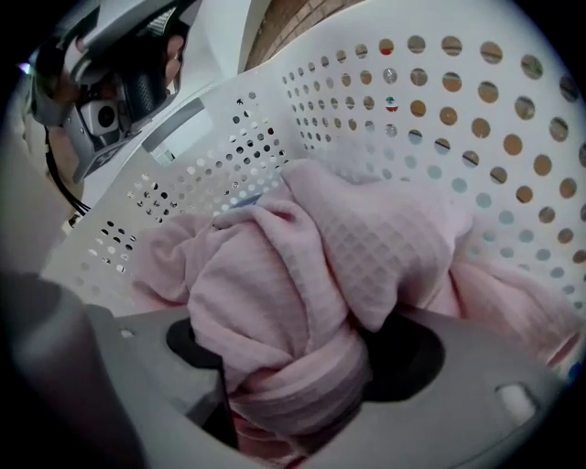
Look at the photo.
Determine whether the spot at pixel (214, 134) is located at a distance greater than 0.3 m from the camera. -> No
